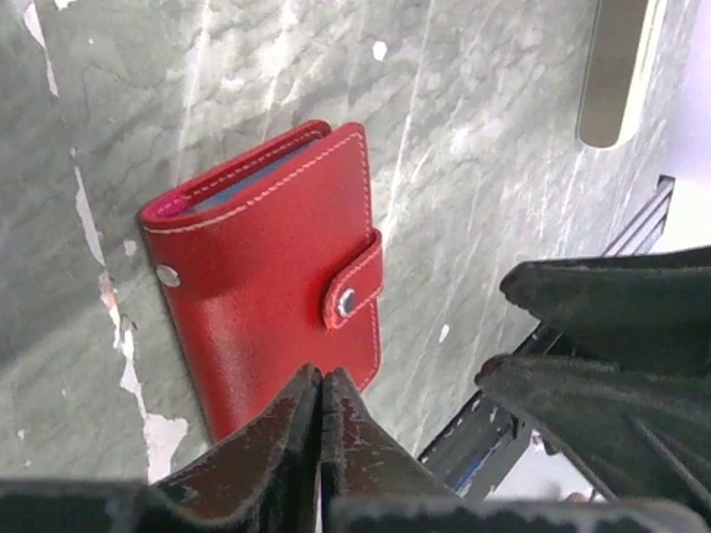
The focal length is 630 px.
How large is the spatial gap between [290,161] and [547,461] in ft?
1.668

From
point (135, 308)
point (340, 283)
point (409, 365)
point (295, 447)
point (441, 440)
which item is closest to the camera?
point (295, 447)

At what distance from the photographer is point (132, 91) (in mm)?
149

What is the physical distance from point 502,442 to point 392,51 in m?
0.328

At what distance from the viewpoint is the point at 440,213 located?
0.288m

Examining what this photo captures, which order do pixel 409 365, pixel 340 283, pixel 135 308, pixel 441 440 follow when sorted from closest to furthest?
pixel 135 308, pixel 340 283, pixel 409 365, pixel 441 440

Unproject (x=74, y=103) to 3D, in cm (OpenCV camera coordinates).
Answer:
(-6.1, -3.6, 13.9)

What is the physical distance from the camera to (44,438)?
0.156 meters

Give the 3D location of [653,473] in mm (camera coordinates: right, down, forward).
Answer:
(72, 50, 151)

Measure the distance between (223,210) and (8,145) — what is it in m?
0.049

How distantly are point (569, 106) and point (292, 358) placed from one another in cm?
26.1

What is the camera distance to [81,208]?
14.7 centimetres

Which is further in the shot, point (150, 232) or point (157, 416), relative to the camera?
point (157, 416)

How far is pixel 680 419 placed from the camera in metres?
0.136

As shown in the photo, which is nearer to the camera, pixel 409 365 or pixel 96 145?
pixel 96 145

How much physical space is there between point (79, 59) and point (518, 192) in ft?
0.868

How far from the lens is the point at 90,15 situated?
13.7 centimetres

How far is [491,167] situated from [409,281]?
0.256 ft

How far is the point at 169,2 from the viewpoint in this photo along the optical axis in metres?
0.151

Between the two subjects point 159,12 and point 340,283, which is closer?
point 159,12

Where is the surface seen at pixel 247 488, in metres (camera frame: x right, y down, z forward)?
(-0.013, 0.028, 0.077)

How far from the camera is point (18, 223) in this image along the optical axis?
13.6 centimetres

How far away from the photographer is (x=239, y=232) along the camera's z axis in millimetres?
162
